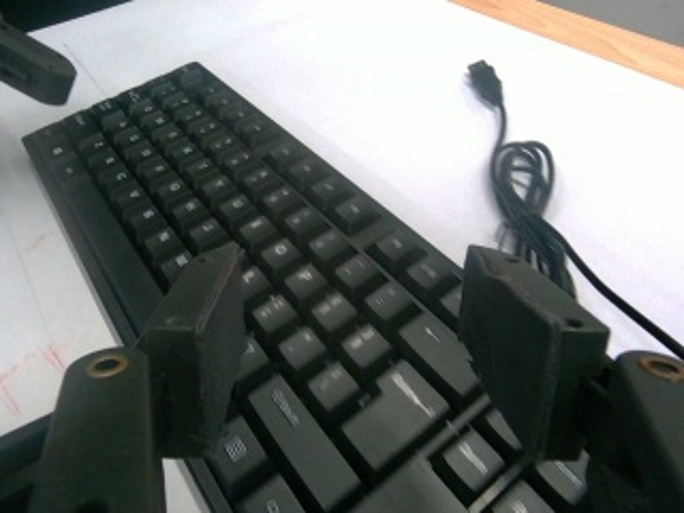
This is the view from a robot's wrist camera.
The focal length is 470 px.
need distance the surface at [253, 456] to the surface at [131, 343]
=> 2.8 inches
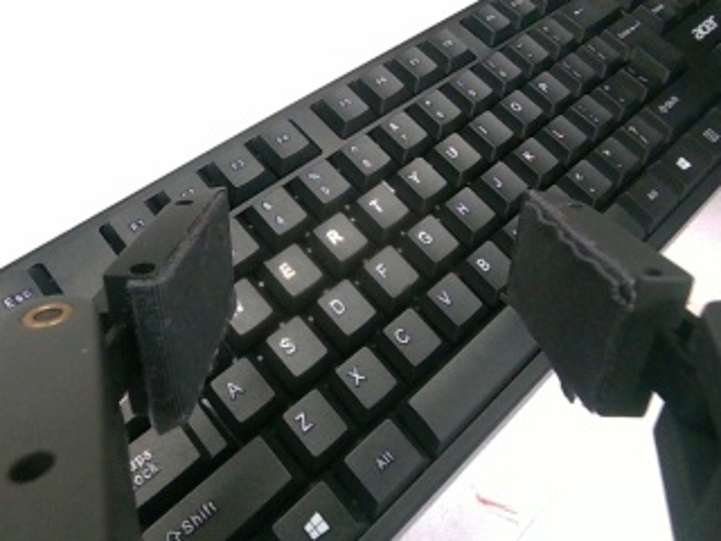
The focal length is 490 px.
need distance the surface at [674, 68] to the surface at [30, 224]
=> 10.5 inches
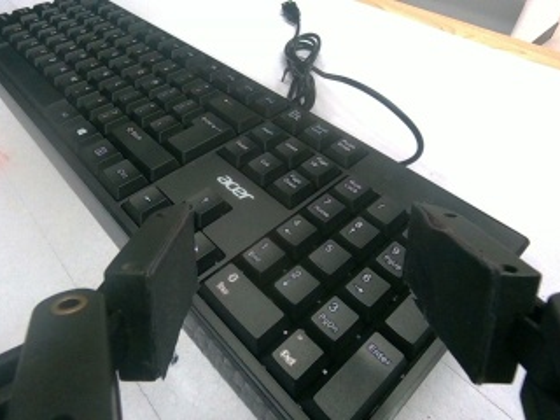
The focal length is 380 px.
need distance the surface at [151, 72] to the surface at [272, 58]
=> 4.4 inches
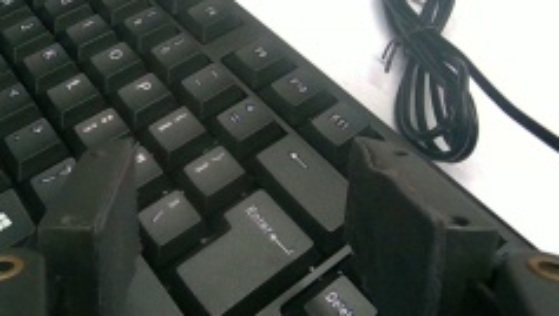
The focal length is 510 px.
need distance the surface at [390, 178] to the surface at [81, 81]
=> 4.5 inches
